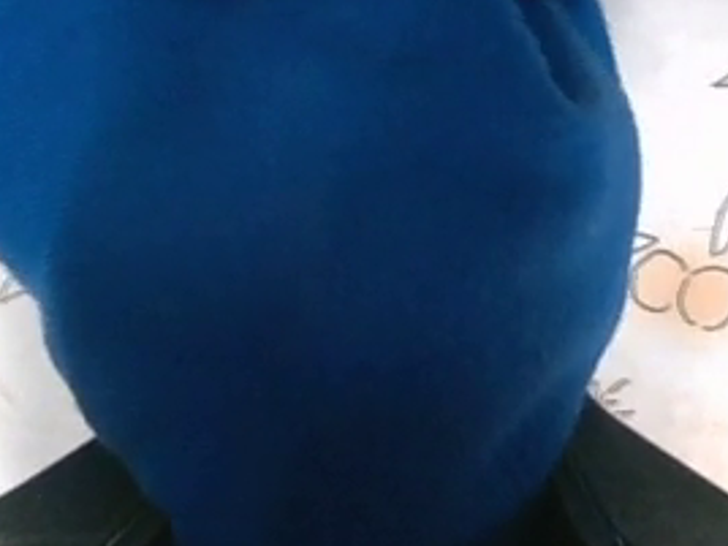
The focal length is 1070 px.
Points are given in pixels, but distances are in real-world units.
<question>how far apart the spot at (474, 468) and the spot at (658, 525)
Round it. Tell me briefly.</question>
<answer>About 2 cm apart.</answer>
<question>What's the distance to the spot at (368, 340) from the camera position? Round it. Tell me briefly.</question>
<answer>Maybe 9 cm.</answer>
<question>How far is the spot at (525, 88) to the spot at (647, 495)? Round it. Tell me briefly.</question>
<answer>My estimate is 3 cm.</answer>
<question>What's the camera's distance to the spot at (221, 533)? Round it. Tell me briefly.</question>
<answer>About 9 cm from the camera.</answer>
<question>depth of the spot at (525, 205)
Round it. Tell me briefly.</question>
<answer>Somewhere near 9 cm.</answer>
<question>Let me know whether the spot at (647, 495) is farther from the camera than 5 cm. (yes/no)</question>
<answer>Yes</answer>
<question>If I drew a straight line from the spot at (221, 533) to the spot at (368, 340), how long would it be? Round it. Tell me briefly.</question>
<answer>It comes to 2 cm.</answer>
